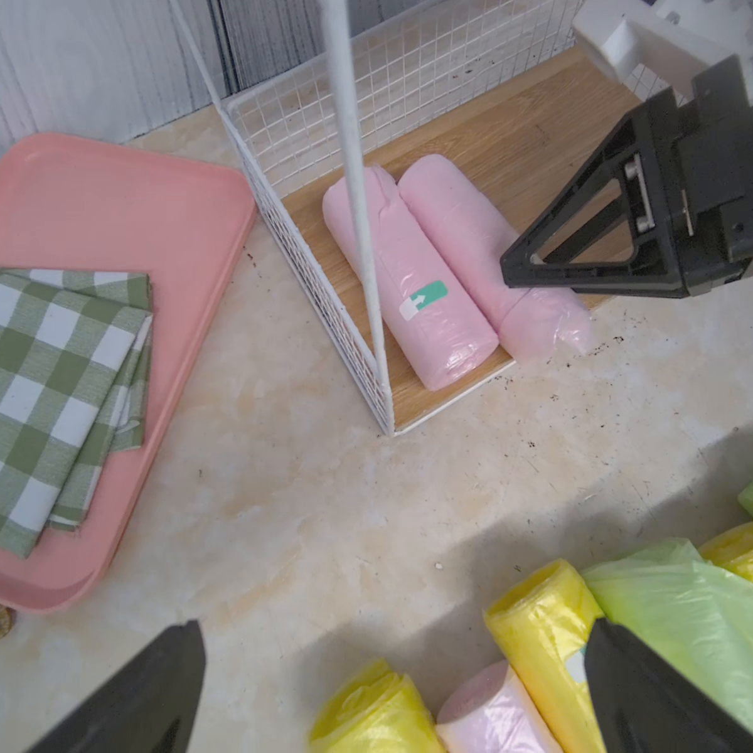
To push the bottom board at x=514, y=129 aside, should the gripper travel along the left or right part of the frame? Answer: right
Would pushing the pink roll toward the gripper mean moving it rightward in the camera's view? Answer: no
